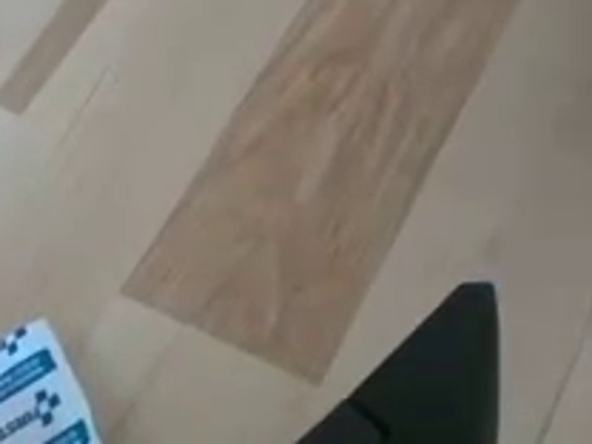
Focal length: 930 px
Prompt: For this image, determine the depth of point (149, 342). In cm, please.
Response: Its depth is about 19.3 cm.

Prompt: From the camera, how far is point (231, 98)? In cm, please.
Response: It's about 21.2 cm away.

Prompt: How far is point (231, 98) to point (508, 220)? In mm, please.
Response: 68 mm

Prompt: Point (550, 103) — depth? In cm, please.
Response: The camera is 19.8 cm from point (550, 103).

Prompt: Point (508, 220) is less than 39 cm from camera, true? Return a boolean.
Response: true

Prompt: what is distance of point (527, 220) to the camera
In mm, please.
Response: Depth: 189 mm.

